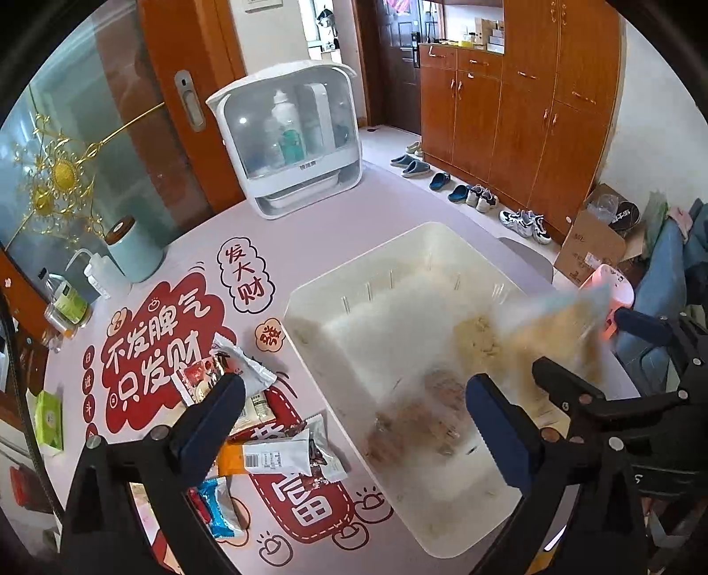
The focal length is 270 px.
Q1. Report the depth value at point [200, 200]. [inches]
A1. Close to 22.1 inches.

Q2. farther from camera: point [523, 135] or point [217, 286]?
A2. Point [523, 135], by depth.

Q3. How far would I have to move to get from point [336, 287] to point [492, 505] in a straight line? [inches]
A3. About 12.3 inches.

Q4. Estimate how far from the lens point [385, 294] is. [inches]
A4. 14.6 inches or so.

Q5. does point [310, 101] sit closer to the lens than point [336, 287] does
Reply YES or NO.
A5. NO

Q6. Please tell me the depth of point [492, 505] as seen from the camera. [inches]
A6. It's 7.8 inches away.

